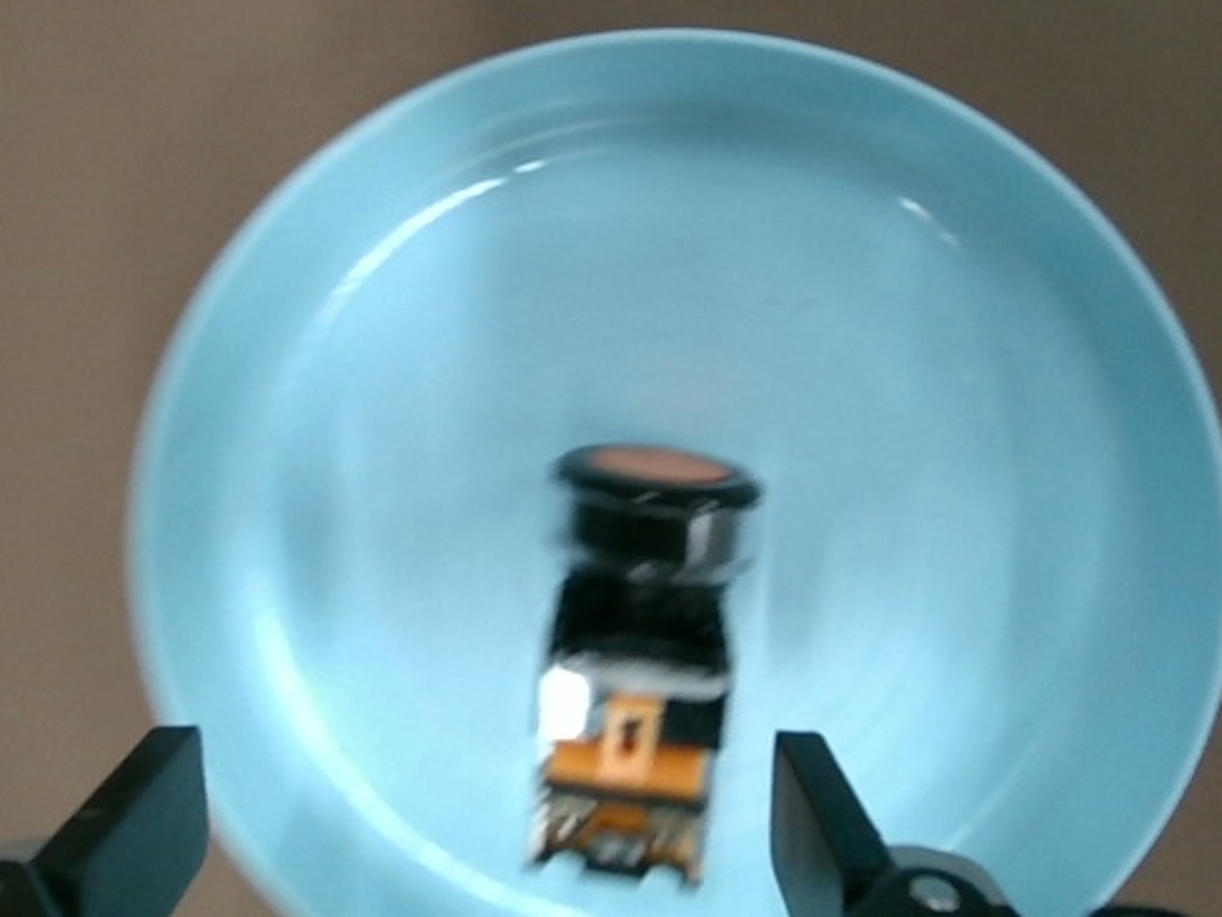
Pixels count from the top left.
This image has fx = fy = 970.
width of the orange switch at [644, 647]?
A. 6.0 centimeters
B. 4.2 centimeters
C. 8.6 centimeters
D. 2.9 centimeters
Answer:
D. 2.9 centimeters
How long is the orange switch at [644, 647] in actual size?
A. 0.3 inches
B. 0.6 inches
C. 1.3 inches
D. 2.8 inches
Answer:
D. 2.8 inches
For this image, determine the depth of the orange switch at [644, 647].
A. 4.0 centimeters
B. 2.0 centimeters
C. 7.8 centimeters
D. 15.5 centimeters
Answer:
D. 15.5 centimeters
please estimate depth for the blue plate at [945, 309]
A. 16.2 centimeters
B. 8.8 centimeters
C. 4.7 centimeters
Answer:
A. 16.2 centimeters
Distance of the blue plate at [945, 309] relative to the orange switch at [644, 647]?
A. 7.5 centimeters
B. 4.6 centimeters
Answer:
A. 7.5 centimeters
